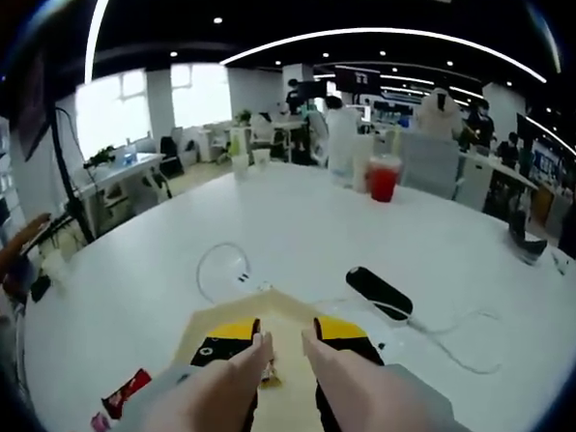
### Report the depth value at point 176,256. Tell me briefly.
Roughly 36.8 cm.

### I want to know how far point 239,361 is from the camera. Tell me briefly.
The depth is 5.8 cm.

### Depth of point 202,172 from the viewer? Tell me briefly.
Roughly 367.9 cm.

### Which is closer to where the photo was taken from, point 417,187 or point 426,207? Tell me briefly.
Pretty sure it's point 426,207.

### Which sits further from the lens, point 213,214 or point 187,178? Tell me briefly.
The more distant is point 187,178.

